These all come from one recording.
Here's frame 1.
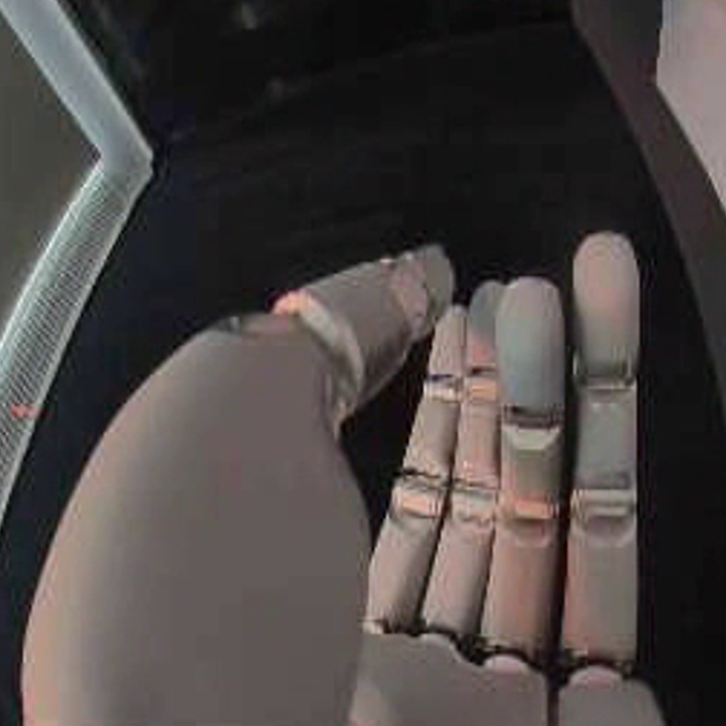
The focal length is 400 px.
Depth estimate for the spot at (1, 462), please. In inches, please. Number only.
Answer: 29
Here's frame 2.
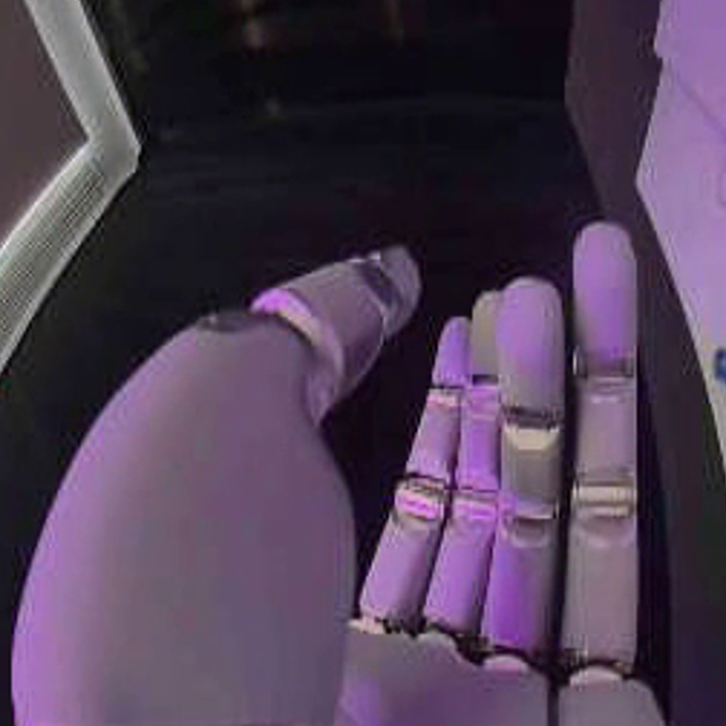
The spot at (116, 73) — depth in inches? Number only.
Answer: 46
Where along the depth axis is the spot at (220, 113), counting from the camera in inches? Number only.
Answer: 43
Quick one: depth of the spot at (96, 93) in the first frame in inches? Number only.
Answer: 47
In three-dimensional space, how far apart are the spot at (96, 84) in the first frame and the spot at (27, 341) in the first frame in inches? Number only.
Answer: 35
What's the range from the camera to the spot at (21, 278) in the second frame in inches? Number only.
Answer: 36
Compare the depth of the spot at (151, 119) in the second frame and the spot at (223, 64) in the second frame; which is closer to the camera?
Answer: spot at (223, 64) in the second frame
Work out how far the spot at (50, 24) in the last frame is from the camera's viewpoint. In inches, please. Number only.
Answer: 40
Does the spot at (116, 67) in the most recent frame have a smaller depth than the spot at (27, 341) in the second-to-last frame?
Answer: No
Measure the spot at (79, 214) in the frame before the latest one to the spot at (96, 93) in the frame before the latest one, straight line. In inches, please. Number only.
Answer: 17
